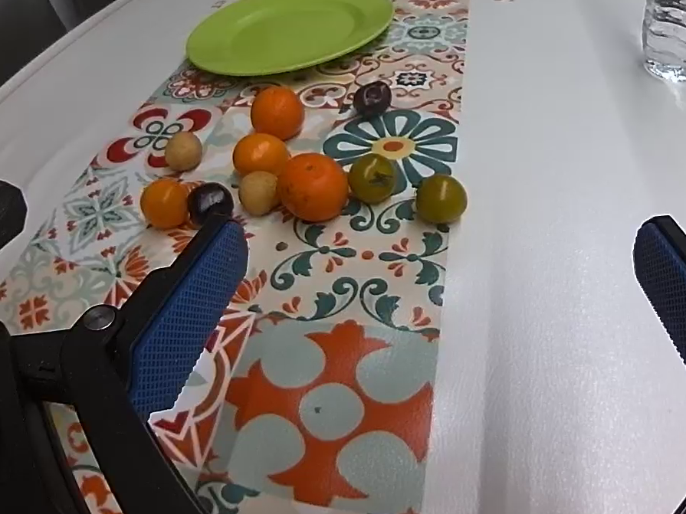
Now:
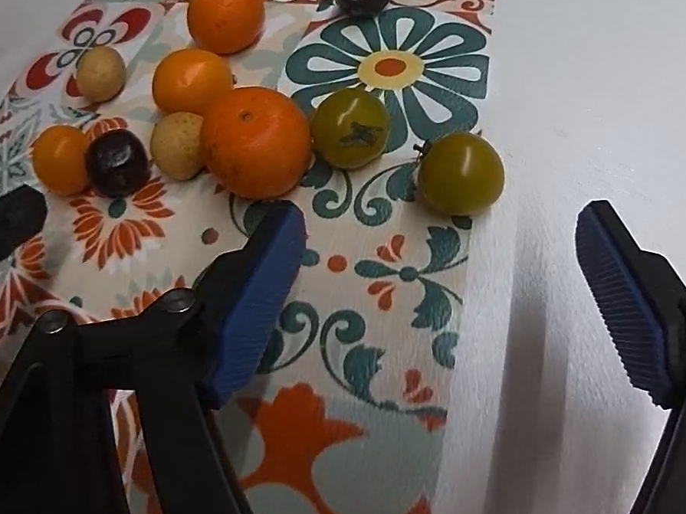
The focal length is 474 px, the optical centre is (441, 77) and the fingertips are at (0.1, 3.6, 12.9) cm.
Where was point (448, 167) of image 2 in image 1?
[433, 194]
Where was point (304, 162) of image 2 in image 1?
[343, 200]
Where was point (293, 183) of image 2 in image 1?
[337, 212]
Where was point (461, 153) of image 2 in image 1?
[440, 185]
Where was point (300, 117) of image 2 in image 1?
[341, 171]
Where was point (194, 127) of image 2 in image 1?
[271, 179]
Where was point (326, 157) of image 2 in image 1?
[358, 195]
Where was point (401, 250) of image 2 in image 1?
[406, 245]
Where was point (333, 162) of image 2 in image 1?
[362, 198]
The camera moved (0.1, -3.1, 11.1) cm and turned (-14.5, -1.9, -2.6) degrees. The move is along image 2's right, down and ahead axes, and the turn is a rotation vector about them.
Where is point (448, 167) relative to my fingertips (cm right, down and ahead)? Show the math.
In image 1: (433, 194)
Lens distortion: small
Corrected for the turn = (433, 194) rotated by (14.5, 1.9, 2.6) degrees = (446, 72)
Parallax in y = 72 - 167 = -95 px
Pixels from centre = 72 - 77 = -5 px
Depth = (focal length * move down - pixels from centre * move ahead) / parallax = (474 * (-3.1) - (-5) * 11.1) / (-95) = (-1469.4 - (-55.5)) / (-95) = -1413.9 / (-95) = 14.9 cm
Right of the camera = (x - centre x) * depth / focal length = (448 - 441) * 14.9 / 474 = 0.2 cm
Down from the camera = (y - centre y) * depth / focal length = (167 - 77) * 14.9 / 474 = 2.8 cm
Offset = (right, down, depth) - fingertips = (0.2, 2.8, 14.9) - (0.1, 3.6, 12.9) = (0.1, -0.8, 2.0) cm
Between the fingers? no
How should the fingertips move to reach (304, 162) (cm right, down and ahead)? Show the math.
In image 1: (343, 200)
Lens distortion: small
Corrected for the turn = (343, 200) rotated by (14.5, 1.9, 2.6) degrees = (360, 73)
Parallax in y = 73 - 162 = -89 px
Pixels from centre = 73 - 77 = -4 px
Depth = (focal length * move down - pixels from centre * move ahead) / parallax = (474 * (-3.1) - (-4) * 11.1) / (-89) = (-1469.4 - (-44.4)) / (-89) = -1425 / (-89) = 16.0 cm
Right of the camera ~ -4.8 cm
Down from the camera ~ 3.0 cm
Offset = (right, down, depth) - fingertips = (-4.8, 3.0, 16.0) - (0.1, 3.6, 12.9) = (-4.9, -0.6, 3.1) cm
Between the fingers? no
